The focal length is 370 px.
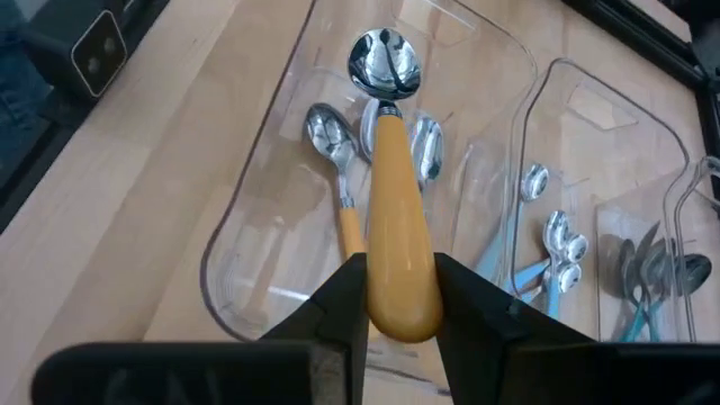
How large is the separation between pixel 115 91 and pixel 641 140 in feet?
1.962

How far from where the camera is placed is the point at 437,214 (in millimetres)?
321

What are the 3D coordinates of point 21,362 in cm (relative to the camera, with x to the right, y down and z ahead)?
(-18.0, 8.4, 19.1)

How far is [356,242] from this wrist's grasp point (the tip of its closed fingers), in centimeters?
16.1

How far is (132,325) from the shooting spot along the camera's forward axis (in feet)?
0.701

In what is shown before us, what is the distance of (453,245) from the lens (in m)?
0.317

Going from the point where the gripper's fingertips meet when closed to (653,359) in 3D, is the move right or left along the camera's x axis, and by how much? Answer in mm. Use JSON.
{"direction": "right", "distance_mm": 17}

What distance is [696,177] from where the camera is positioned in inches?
12.77

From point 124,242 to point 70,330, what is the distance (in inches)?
2.15

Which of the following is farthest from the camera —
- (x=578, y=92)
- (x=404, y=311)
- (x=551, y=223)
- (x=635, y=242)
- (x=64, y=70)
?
(x=578, y=92)

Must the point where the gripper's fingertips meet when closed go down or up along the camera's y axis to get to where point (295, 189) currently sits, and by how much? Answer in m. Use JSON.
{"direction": "up", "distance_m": 0.030}

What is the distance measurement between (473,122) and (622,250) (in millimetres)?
220

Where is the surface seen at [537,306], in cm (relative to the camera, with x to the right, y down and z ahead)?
(15.6, 9.2, 32.4)

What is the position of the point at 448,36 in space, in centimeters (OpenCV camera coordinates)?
(9.4, -18.5, 40.1)

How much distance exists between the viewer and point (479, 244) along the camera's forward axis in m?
0.328

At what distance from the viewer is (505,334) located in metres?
0.060

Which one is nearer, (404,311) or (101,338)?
(404,311)

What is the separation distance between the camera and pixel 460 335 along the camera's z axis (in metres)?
0.077

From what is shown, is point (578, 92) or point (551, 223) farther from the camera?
point (578, 92)

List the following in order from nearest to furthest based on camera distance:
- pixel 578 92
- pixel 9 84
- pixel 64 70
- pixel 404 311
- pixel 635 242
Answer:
1. pixel 404 311
2. pixel 64 70
3. pixel 9 84
4. pixel 635 242
5. pixel 578 92

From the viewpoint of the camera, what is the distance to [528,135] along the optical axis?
402 millimetres

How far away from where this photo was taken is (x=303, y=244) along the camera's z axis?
26.8 cm

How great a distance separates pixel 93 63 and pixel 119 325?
0.158m

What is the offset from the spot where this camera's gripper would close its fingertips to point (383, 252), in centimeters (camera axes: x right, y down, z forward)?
(-0.5, -0.6, -1.5)

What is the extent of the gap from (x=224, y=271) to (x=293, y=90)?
15.7 centimetres

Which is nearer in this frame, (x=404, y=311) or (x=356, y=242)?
(x=404, y=311)

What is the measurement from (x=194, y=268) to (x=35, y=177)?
0.352 feet
